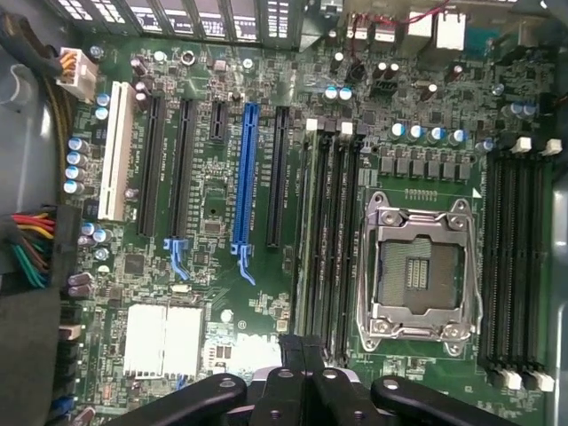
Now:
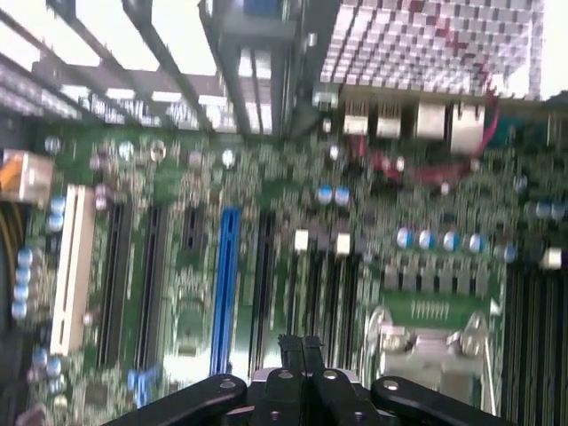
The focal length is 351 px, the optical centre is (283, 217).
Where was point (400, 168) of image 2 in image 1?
[395, 70]
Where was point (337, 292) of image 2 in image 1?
[342, 176]
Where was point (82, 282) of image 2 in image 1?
[124, 164]
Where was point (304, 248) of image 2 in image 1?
[314, 134]
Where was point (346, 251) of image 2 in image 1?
[349, 137]
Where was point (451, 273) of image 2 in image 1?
[438, 162]
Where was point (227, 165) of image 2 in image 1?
[247, 71]
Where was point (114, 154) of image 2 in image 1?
[150, 59]
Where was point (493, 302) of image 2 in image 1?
[475, 189]
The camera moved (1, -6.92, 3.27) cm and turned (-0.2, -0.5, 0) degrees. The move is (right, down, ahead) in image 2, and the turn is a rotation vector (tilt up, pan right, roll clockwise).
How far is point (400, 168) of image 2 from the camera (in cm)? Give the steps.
Same point in image 1: (395, 70)
Lens distortion: small
With the camera's turn undone = (395, 70) rotated by (0.2, 0.5, 0) degrees = (399, 68)
Parallax in y = 68 - 168 = -100 px
Pixels from centre = 68 - 217 = -149 px
Depth = (focal length * move down - pixels from centre * move ahead) / parallax = (351 * (-6.92) - (-149) * 3.27) / (-100) = (-2428.92 - (-487.23)) / (-100) = -1941.69 / (-100) = 19.4 cm
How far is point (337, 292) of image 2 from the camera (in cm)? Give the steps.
Same point in image 1: (342, 176)
Lens distortion: small
With the camera's turn undone = (342, 176) rotated by (0.2, 0.5, 0) degrees = (345, 175)
Parallax in y = 175 - 292 = -117 px
Pixels from centre = 175 - 217 = -42 px
Depth = (focal length * move down - pixels from centre * move ahead) / parallax = (351 * (-6.92) - (-42) * 3.27) / (-117) = (-2428.92 - (-137.34)) / (-117) = -2291.58 / (-117) = 19.6 cm
